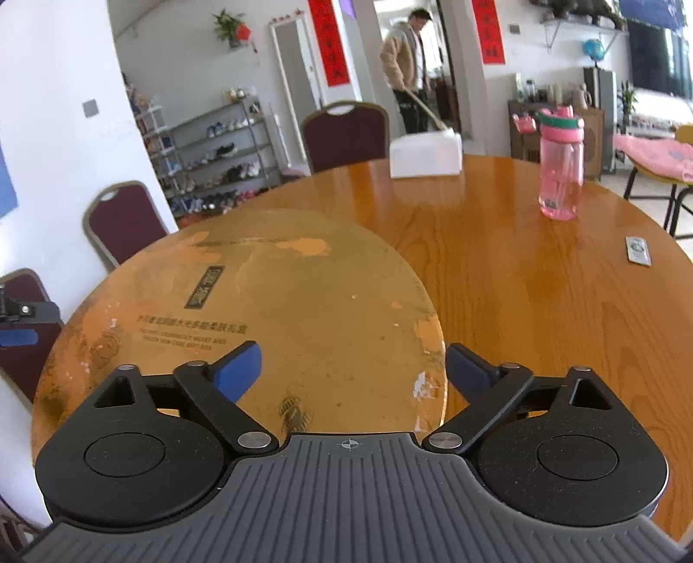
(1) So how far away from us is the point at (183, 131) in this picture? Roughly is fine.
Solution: 2.86m
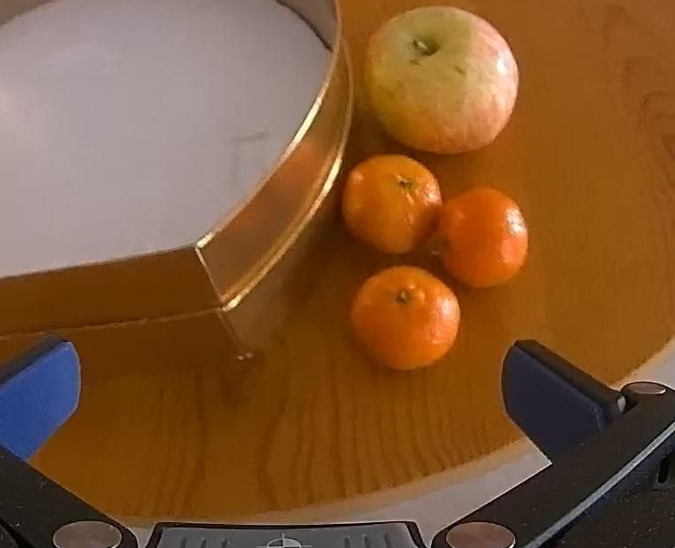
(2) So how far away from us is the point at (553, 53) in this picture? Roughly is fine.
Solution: 0.39m
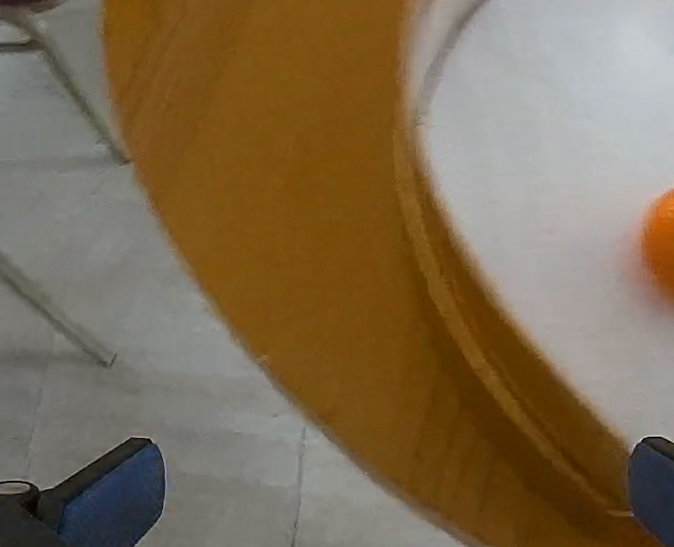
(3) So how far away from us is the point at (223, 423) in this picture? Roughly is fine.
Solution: 1.05m
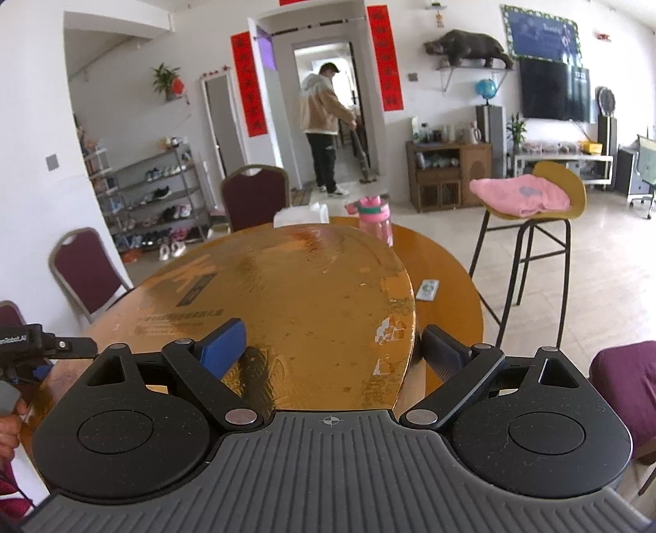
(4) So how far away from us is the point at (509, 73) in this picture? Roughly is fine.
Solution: 2.34m
